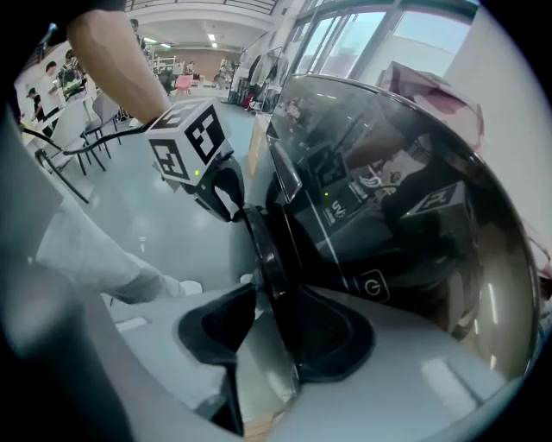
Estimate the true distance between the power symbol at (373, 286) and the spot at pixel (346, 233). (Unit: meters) 0.036
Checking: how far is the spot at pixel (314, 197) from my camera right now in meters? 0.109
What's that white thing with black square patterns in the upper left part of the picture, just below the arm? It's a cube covered in black-and-white square fiducial markers.
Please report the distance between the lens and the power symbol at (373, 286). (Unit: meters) 0.060
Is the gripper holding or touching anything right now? The gripper's dark jaws appear to be closed around or touching a black handle-like part on the front of the glossy dark appliance.
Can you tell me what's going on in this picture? A wide fisheye view shows a gripper up against a glossy dark appliance, with a person's arm and a marker-covered cube nearby, in a bright room with chairs, people, hanging clothes and big windows in the background.
